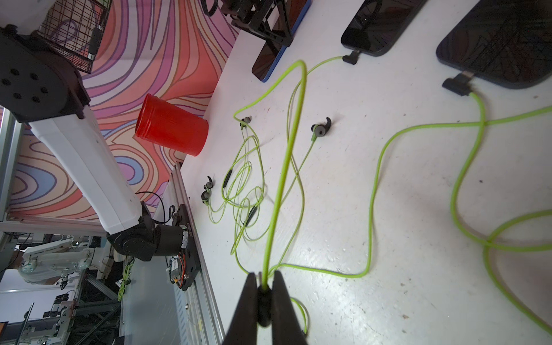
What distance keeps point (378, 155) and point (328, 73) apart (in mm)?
135

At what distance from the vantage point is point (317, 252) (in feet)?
0.698

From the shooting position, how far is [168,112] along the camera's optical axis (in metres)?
0.472

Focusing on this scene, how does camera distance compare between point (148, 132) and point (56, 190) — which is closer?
point (148, 132)

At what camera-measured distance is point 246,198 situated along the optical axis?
12.50 inches

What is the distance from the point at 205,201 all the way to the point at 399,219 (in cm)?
36.7

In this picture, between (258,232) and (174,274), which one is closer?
(258,232)

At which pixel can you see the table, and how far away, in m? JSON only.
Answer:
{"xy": [419, 283], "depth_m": 0.146}

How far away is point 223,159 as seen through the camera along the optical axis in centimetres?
43.1

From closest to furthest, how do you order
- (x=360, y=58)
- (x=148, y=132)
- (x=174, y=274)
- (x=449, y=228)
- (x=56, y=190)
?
(x=449, y=228)
(x=360, y=58)
(x=174, y=274)
(x=148, y=132)
(x=56, y=190)

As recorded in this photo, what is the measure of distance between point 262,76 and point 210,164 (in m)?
0.227

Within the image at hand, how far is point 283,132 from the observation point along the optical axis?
0.305 m

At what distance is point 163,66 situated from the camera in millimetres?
546

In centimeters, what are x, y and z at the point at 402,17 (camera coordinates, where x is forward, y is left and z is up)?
(19.9, -14.1, 14.8)

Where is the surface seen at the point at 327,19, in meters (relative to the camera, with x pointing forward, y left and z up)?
(0.291, -0.092, 0.215)

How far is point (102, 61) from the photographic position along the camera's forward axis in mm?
486

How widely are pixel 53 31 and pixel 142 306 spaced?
2.180ft

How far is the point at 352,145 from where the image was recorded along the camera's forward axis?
8.38 inches
